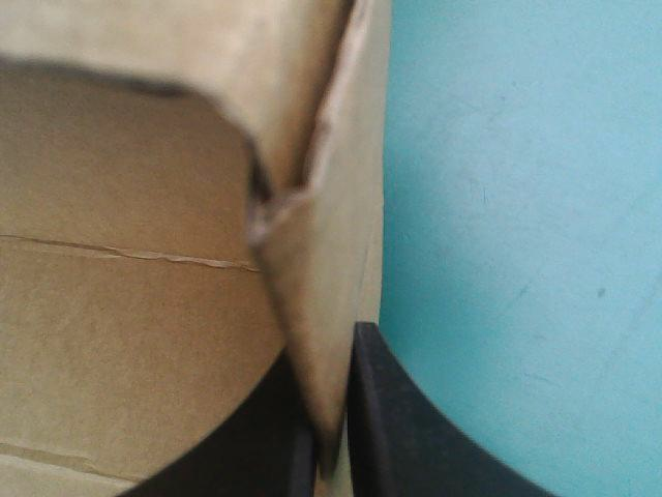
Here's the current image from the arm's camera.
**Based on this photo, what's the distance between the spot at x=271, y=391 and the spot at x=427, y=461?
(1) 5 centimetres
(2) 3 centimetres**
2

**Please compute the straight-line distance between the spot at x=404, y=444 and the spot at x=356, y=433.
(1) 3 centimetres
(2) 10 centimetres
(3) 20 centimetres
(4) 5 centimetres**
1

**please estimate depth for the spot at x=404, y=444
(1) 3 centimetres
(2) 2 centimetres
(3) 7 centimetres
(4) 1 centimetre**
3

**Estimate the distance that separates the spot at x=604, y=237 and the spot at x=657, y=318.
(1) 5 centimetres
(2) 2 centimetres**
1

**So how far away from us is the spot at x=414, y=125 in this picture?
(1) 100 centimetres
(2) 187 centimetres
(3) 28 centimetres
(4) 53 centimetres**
3

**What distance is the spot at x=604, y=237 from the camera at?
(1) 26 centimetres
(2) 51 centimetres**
1

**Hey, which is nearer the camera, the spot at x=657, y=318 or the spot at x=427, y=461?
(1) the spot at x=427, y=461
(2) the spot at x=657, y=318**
1

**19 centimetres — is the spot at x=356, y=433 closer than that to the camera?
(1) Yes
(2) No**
1

